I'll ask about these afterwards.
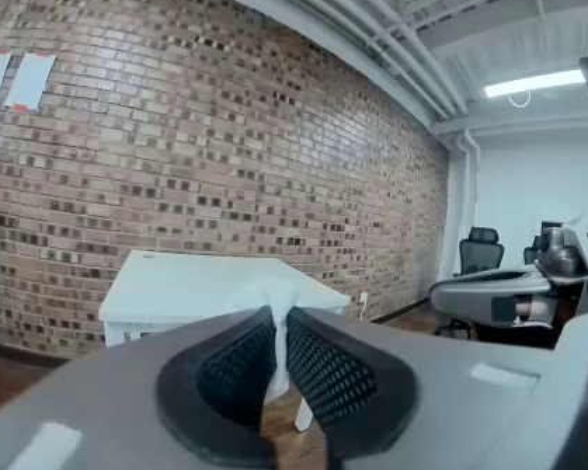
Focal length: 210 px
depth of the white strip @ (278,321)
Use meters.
0.109m
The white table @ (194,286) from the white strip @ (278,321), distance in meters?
0.655m
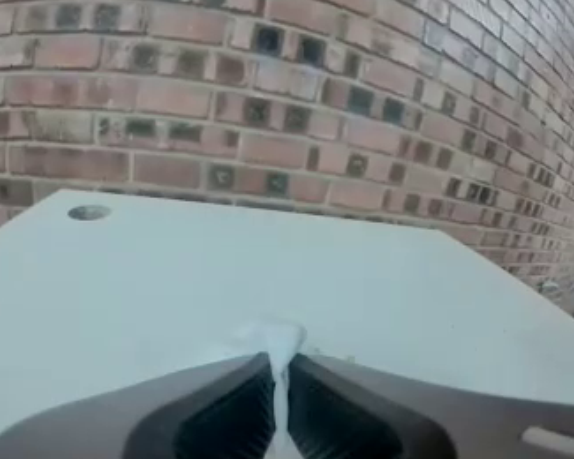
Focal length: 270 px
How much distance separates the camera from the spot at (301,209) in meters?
0.512m
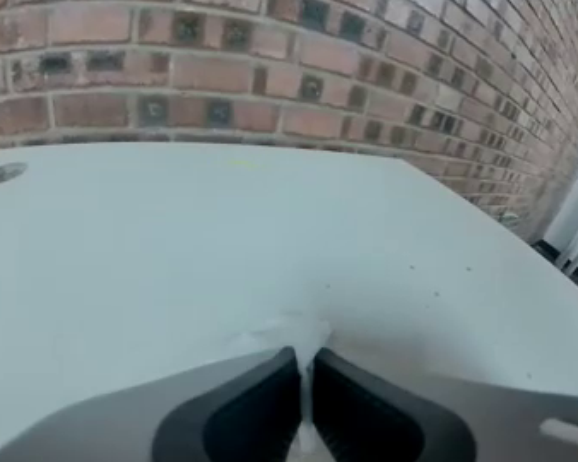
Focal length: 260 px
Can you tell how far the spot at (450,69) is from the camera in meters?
0.480m
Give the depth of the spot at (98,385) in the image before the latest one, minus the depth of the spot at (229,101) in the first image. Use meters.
-0.872m
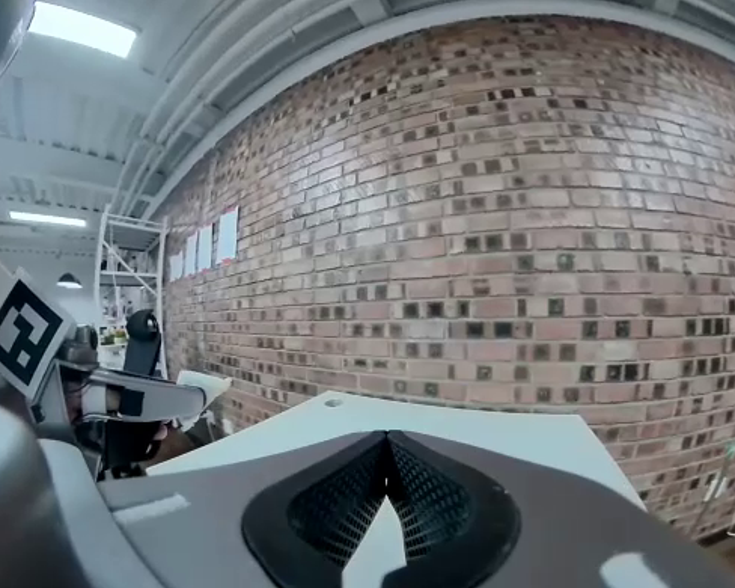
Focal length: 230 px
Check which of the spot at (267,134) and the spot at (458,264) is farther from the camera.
The spot at (267,134)
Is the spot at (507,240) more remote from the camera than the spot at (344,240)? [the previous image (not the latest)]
Yes
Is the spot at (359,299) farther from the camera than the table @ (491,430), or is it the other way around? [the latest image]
The spot at (359,299)
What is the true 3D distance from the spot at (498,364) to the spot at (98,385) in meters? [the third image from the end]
0.320m
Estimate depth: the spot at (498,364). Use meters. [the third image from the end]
0.199m
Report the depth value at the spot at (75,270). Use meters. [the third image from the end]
0.205m
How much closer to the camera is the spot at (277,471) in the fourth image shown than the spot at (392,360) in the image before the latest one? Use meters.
0.087m
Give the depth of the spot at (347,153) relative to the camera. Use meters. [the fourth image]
0.845m
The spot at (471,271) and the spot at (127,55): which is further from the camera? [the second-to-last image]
The spot at (127,55)
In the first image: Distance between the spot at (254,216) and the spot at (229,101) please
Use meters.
0.680m
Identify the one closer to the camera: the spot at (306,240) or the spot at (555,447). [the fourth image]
The spot at (555,447)
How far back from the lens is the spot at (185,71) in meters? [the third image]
0.324m
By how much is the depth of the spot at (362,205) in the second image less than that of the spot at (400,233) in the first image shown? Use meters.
1.595m
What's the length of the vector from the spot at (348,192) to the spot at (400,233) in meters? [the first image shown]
0.935m
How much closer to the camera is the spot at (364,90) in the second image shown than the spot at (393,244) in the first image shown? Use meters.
1.638m
